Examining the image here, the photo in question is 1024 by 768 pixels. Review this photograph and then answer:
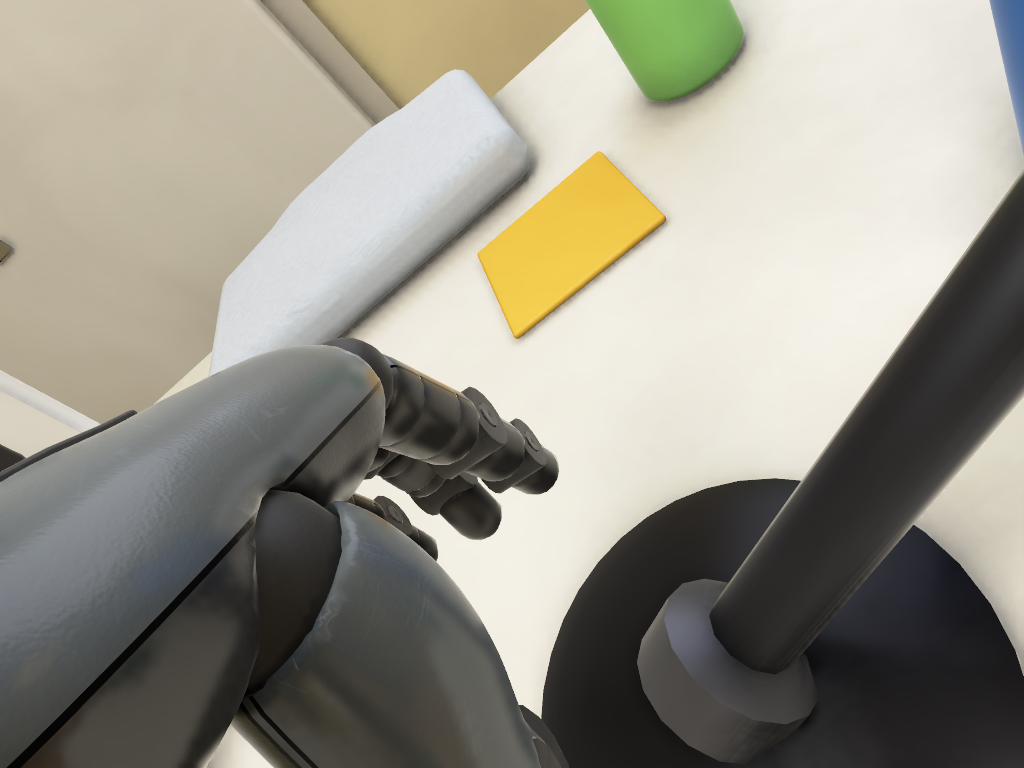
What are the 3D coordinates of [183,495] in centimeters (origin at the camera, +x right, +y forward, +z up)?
(-3.4, 7.4, -1.2)

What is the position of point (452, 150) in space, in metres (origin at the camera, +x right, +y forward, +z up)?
(-0.052, 0.617, 0.203)

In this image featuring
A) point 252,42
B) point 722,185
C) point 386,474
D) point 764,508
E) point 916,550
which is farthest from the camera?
point 252,42

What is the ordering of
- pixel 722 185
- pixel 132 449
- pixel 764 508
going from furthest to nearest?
pixel 722 185 > pixel 764 508 > pixel 132 449

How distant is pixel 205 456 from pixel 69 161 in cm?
134.6

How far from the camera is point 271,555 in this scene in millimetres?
80

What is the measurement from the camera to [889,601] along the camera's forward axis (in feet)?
0.788

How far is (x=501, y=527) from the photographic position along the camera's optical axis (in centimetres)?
40.6

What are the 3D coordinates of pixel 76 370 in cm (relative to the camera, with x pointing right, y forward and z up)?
(-85.6, 139.3, 2.7)

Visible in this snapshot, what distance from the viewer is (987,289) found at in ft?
0.530

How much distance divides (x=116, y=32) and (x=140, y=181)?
234 mm

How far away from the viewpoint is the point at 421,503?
0.209 m

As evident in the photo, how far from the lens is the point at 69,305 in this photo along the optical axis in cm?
131.3

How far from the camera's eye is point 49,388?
1401 mm

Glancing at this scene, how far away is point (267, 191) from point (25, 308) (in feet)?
1.628

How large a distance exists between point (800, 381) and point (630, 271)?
0.157 metres

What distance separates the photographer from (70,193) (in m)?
1.200

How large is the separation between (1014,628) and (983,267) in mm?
142

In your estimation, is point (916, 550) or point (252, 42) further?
point (252, 42)

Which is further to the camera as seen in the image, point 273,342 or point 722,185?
point 273,342

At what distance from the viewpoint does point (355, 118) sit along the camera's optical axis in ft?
4.065

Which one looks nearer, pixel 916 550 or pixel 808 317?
pixel 916 550

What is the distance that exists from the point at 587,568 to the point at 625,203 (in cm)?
26.7
